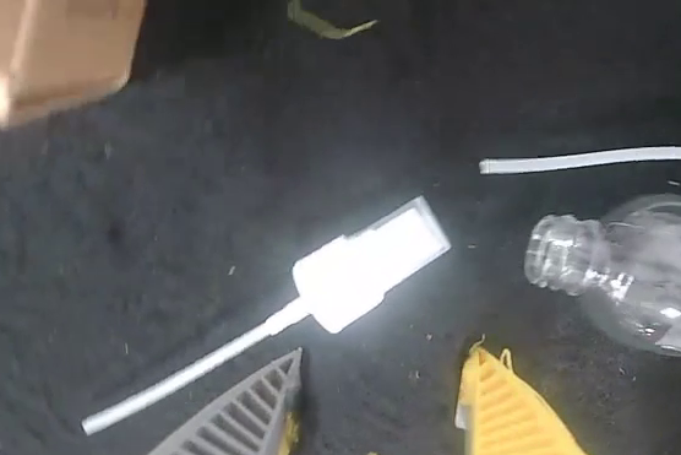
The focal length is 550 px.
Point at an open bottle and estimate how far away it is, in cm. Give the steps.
Location: (675, 288)
Opposite edges: (641, 348), (672, 194)
Apparent size = √((672 − 641)² + (348 − 194)²) = 157 px
Physical size ≈ 4.8 cm
Depth = focal length × physical size ÷ apparent size = 550 × 4.8 ÷ 157 = 16.8 cm
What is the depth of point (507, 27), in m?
0.149
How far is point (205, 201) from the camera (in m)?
0.173
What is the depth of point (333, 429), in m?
0.201
